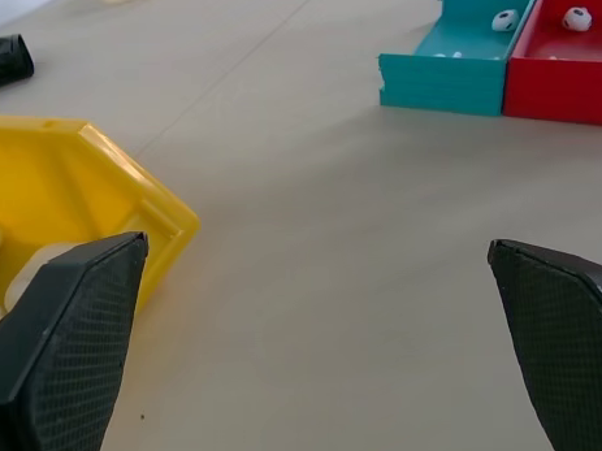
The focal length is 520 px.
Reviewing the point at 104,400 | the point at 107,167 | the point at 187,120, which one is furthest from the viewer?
the point at 187,120

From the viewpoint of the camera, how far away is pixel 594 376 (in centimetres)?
7.0

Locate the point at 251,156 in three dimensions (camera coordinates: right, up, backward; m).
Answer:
(-0.030, 0.042, -0.313)

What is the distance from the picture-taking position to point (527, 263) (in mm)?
90

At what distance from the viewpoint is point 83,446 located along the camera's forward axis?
69 mm

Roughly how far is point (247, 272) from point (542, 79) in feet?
0.620

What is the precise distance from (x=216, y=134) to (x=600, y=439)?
0.302 metres

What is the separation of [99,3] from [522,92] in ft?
1.910

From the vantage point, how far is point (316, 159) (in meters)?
0.299

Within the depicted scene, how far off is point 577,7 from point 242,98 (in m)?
0.246

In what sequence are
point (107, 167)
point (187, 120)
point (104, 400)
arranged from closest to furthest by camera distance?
1. point (104, 400)
2. point (107, 167)
3. point (187, 120)

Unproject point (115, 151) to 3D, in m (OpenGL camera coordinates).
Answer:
(-0.081, 0.032, -0.220)

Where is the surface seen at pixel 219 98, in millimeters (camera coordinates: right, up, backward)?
(-62, 96, -384)

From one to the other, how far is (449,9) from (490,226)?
9.42 inches

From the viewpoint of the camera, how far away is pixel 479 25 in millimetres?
391

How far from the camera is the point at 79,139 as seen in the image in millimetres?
216

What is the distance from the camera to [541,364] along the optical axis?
3.29 inches

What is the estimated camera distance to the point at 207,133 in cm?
34.5

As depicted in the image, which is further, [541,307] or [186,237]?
[186,237]

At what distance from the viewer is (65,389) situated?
64mm

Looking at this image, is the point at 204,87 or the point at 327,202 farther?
the point at 204,87

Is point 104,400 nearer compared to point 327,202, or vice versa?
point 104,400

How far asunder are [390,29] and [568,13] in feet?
0.426
